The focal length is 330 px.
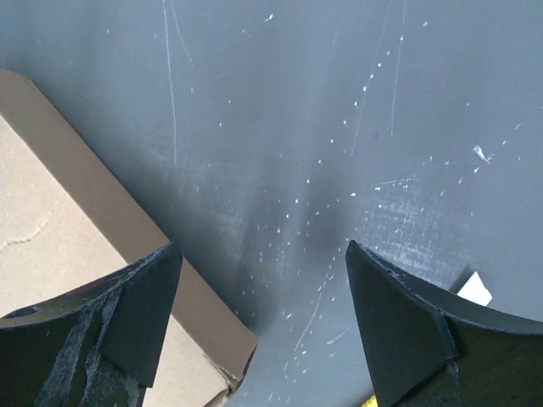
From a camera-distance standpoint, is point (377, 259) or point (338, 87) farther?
point (338, 87)

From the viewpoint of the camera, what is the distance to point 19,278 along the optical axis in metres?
0.193

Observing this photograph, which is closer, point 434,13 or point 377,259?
point 377,259

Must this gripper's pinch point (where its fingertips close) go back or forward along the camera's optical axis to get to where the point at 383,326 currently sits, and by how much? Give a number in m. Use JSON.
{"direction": "back", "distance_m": 0.046}

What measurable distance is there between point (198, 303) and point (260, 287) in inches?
1.82

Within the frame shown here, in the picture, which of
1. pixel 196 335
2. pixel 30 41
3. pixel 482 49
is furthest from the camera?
pixel 30 41

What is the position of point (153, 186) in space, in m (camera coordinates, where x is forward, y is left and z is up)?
(0.241, 0.086, 0.014)

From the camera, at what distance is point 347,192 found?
0.723ft

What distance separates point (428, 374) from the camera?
7.6 cm

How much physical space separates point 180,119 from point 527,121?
22.4 centimetres

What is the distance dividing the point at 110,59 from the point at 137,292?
8.19 inches

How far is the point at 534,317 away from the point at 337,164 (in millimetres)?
158

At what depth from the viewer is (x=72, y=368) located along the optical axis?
65 mm

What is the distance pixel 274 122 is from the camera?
224 millimetres

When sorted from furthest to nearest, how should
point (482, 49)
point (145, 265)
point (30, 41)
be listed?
point (30, 41) > point (482, 49) > point (145, 265)

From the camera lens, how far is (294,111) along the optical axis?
22.2cm

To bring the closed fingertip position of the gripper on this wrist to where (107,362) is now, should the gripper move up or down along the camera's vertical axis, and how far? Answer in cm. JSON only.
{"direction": "down", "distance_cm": 1.8}

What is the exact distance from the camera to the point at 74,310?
0.246 ft

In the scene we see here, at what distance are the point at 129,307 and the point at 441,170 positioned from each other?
0.643 ft

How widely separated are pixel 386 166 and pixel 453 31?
0.092 meters

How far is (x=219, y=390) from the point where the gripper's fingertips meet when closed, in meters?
0.088

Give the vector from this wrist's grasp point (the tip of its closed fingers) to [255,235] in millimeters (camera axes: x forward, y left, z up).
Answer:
(83, 7, 0)

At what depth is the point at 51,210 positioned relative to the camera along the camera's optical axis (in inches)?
7.34

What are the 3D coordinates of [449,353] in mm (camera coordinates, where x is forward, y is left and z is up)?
(68, -37, -30)

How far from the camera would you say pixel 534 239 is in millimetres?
205

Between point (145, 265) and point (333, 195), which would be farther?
point (333, 195)

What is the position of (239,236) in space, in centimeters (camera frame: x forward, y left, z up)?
(23.4, 2.2, -2.2)
